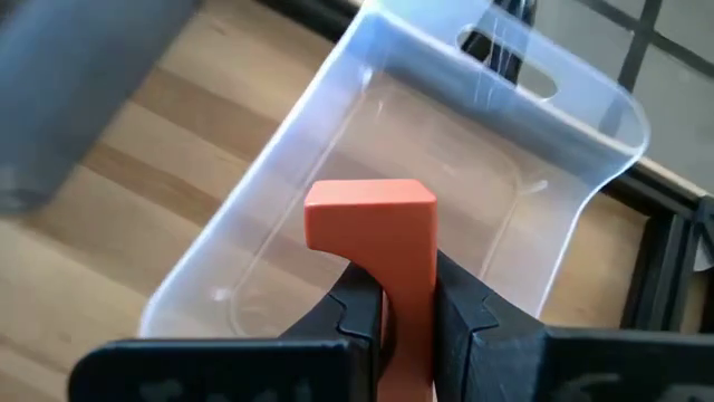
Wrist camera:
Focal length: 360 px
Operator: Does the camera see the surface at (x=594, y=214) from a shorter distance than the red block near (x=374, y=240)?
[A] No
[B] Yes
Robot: A
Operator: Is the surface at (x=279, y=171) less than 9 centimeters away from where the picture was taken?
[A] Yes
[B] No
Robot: B
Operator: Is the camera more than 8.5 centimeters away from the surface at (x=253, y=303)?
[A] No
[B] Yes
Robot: B
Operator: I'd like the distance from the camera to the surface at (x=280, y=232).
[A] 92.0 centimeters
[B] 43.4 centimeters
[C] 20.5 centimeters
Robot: C
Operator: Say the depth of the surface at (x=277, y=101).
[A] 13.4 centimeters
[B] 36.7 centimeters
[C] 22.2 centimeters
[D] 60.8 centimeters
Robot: C
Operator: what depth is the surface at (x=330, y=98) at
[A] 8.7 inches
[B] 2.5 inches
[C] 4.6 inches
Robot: A
